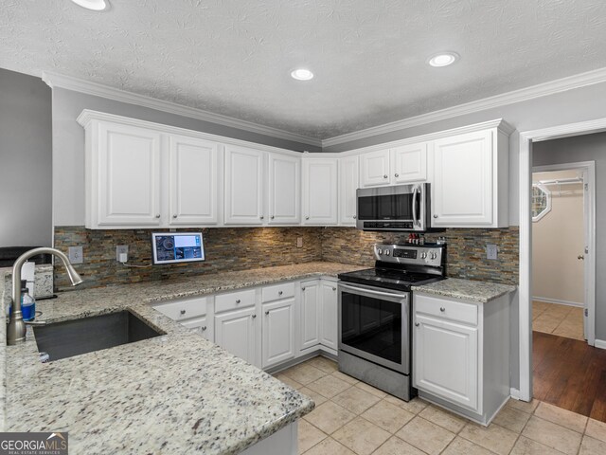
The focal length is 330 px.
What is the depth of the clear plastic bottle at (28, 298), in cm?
158.4
